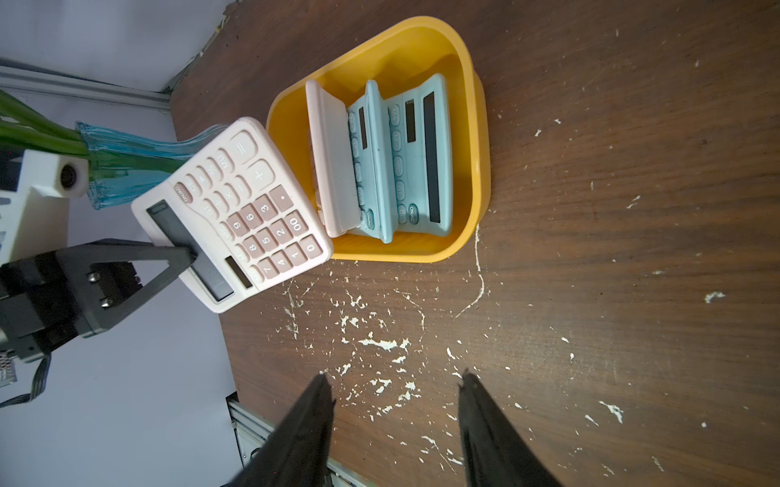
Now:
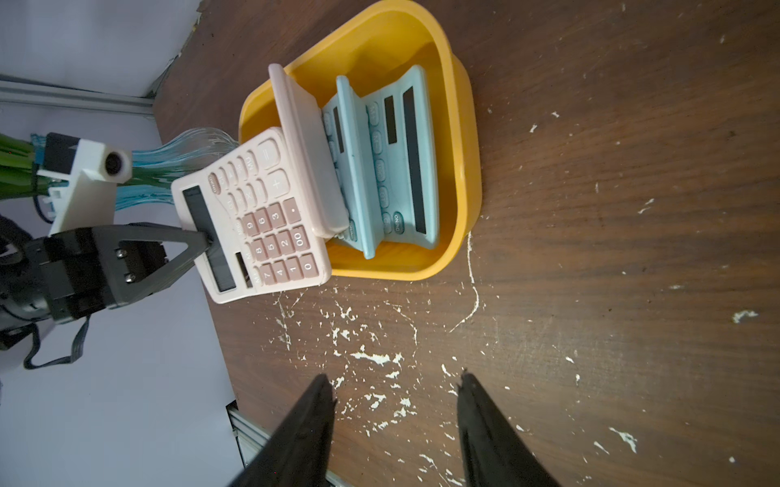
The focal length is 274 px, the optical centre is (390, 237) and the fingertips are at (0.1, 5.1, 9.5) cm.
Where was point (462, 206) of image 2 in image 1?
[476, 199]
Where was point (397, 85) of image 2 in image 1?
[418, 90]
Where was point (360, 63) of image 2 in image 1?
[386, 69]
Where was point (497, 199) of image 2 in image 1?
[504, 195]
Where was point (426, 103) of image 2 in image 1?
[445, 107]
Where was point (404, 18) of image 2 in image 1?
[430, 32]
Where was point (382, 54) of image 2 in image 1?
[405, 63]
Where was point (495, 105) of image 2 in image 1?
[504, 111]
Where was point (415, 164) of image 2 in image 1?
[432, 161]
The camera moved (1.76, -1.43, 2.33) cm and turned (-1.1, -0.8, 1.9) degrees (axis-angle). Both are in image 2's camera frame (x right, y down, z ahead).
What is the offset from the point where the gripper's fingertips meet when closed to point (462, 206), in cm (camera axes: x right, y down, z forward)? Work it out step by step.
In image 1: (476, 199)
Lens distortion: small, but non-square pixels can throw off triangulation
Depth ≈ 15.3 cm
Right of the camera = (x - centre x) · depth / focal length = (462 - 390) · 15.3 / 274 = 4.0 cm
Down from the camera = (y - centre y) · depth / focal length = (206 - 237) · 15.3 / 274 = -1.7 cm
From the fingertips = (right, down, depth) - fingertips = (4.0, -1.7, 15.3) - (0.1, 5.1, 9.5) = (3.9, -6.8, 5.8) cm
Would the fingertips close on that exact spot? no
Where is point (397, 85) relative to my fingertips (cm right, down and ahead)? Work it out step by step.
In image 1: (418, 90)
Lens distortion: small
With the camera's turn undone = (418, 90) rotated by (1.1, 0.8, -1.9) degrees = (417, 82)
Shift in x = 417 - 397 = 20 px
Pixels from centre = 417 - 390 = 27 px
Depth = (focal length · move right - pixels from centre · move ahead) / shift = (274 · 1.76 - 27 · 2.33) / 20 = (482.24 - 62.91) / 20 = 419.33 / 20 = 21.0 cm
Right of the camera ≈ 0.5 cm
Down from the camera ≈ -10.9 cm
From the fingertips = (right, down, depth) - fingertips = (0.5, -10.9, 21.0) - (0.1, 5.1, 9.5) = (0.4, -16.0, 11.5) cm
Would the fingertips close on that exact spot? no
